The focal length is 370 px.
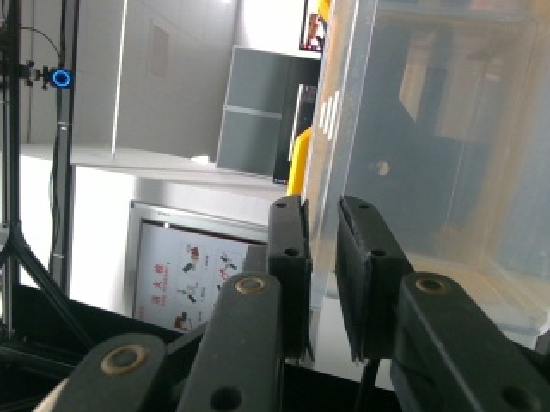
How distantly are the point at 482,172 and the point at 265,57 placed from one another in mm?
1862

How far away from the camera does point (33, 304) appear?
4.447 ft

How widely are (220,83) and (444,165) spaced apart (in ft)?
11.068

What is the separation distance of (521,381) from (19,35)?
152.5 centimetres

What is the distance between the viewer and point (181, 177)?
1.563 metres

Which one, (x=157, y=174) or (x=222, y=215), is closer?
(x=222, y=215)

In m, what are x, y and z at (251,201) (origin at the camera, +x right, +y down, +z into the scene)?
(-0.085, -0.016, 1.385)

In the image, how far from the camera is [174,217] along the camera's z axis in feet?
4.787

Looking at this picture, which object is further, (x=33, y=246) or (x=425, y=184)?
(x=33, y=246)

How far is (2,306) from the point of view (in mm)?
1346

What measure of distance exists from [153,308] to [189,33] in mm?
2171

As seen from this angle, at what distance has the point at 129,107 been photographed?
228.9 cm

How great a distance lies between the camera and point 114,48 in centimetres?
213.5

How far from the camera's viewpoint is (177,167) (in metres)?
1.830

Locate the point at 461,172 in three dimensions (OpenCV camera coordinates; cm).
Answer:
(8.6, -1.6, 17.0)

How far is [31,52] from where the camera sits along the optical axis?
4.756 feet

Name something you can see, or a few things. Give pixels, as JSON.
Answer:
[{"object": "clear drawer", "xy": [449, 146]}]

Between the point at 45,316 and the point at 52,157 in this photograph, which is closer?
the point at 45,316
